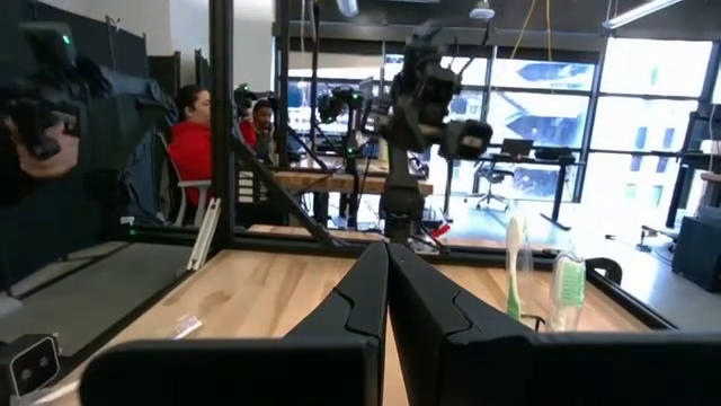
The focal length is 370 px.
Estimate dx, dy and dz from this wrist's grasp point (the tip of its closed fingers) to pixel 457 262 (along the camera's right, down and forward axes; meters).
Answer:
(0.188, 0.106, 0.623)

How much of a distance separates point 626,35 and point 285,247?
487.7 centimetres

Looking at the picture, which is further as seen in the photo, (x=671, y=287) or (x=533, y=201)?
(x=533, y=201)

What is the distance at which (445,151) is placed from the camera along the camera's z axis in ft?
1.810

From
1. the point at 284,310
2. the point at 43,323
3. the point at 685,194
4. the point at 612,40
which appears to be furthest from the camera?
the point at 612,40

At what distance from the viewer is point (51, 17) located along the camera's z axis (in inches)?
91.45

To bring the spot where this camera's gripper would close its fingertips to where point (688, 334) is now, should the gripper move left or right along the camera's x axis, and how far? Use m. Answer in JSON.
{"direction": "right", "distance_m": 0.021}

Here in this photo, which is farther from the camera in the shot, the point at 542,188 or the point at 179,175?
the point at 542,188

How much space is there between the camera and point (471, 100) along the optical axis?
14.020 feet

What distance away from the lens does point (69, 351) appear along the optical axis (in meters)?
0.412

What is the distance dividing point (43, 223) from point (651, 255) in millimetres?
4656

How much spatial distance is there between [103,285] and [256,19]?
2627 millimetres

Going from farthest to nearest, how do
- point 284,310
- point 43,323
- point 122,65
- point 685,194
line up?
1. point 685,194
2. point 122,65
3. point 43,323
4. point 284,310

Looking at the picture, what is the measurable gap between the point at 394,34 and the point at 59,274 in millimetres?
3498

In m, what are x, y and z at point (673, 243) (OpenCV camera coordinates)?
(2.875, 0.398, 3.316)

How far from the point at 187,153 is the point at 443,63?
2025mm

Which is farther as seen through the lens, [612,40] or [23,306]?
[612,40]

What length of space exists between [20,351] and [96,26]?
10.112 ft

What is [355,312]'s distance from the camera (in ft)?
0.216

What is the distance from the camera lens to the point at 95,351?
42.3 centimetres

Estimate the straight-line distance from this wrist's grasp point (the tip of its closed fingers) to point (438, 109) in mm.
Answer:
461

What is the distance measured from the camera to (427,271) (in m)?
0.083

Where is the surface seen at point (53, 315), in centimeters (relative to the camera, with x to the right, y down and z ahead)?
(-156.0, 59.3, 186.2)

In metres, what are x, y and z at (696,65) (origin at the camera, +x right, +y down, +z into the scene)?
(3.742, -1.472, 4.023)

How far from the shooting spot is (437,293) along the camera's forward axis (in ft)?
0.235

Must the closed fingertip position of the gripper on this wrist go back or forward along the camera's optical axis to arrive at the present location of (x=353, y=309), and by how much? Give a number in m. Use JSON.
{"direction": "back", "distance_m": 0.042}

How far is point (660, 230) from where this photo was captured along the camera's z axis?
3297 mm
